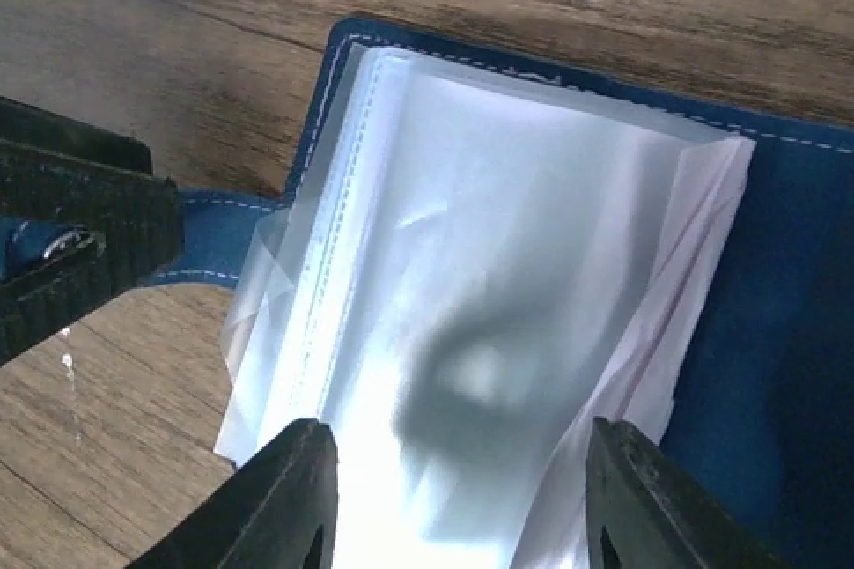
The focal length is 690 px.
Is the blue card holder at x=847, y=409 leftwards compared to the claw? no
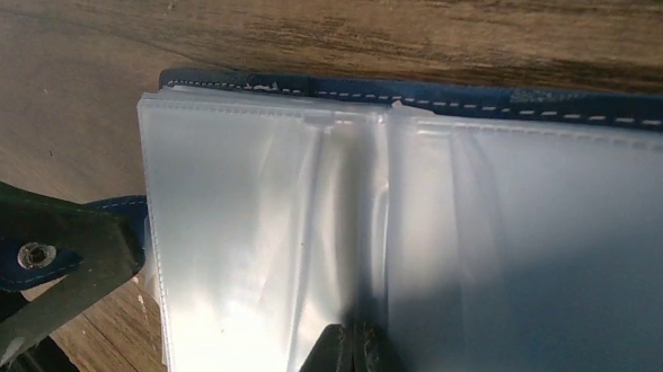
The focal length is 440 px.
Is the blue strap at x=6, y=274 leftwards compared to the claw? yes
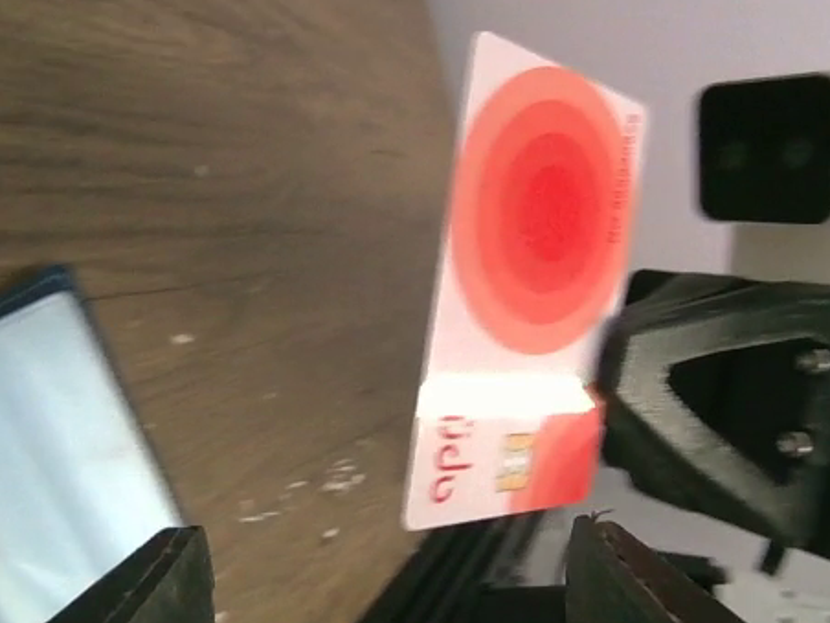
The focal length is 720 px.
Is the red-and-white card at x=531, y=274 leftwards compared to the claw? no
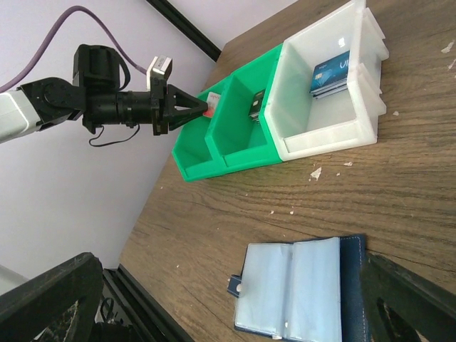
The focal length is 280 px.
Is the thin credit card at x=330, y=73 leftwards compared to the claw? no
